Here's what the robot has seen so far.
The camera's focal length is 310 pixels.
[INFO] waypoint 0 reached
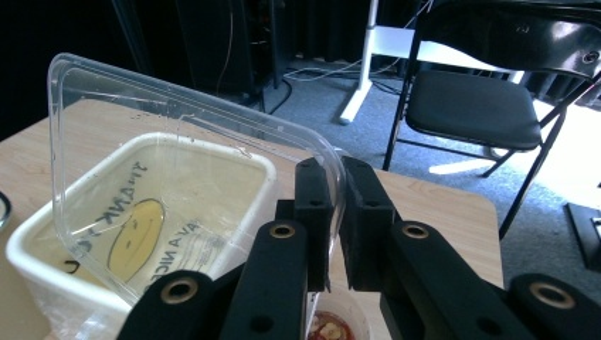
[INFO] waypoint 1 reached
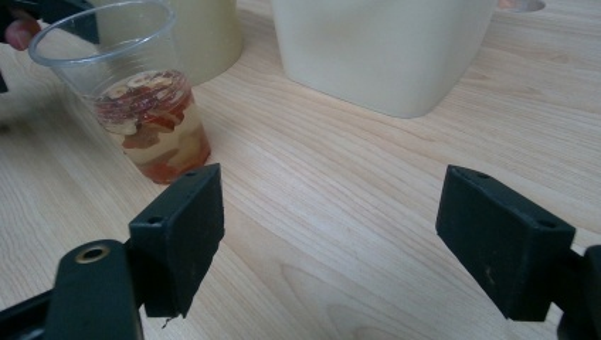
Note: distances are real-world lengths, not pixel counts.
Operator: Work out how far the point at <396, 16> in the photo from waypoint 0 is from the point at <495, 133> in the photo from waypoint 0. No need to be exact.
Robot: ~47 inches
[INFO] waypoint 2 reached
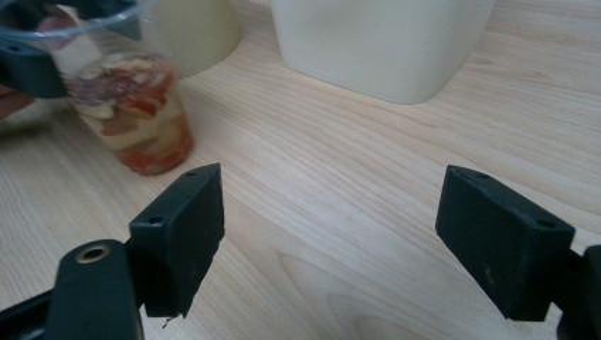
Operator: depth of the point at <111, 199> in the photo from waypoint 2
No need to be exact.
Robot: It's about 8 inches away.
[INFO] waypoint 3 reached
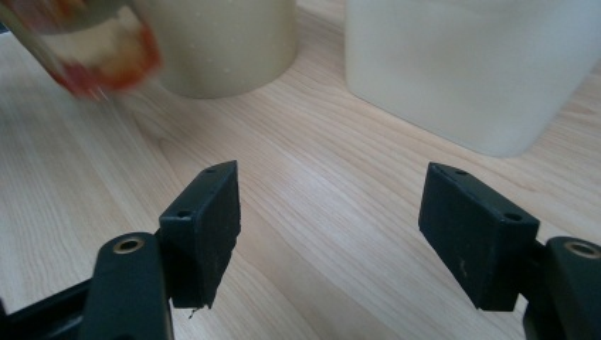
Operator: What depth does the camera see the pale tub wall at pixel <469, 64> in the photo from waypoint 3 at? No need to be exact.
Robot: Somewhere near 6 inches.
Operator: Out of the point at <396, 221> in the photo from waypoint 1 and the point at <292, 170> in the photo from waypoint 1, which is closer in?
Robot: That would be the point at <396, 221> in the photo from waypoint 1.
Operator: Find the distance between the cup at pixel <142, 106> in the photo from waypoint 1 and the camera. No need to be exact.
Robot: Estimated at 6 inches.
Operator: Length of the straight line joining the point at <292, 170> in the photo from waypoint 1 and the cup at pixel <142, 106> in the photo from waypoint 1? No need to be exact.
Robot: Straight line: 4 inches.
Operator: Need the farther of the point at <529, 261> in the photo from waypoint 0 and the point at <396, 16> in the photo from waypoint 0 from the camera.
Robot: The point at <396, 16> in the photo from waypoint 0 is deeper.
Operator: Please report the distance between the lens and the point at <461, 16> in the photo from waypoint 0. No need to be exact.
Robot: It's 28 inches away.
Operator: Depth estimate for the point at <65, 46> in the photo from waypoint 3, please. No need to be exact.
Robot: Looks like 5 inches.
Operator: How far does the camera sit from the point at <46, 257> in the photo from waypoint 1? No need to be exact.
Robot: Roughly 7 inches.
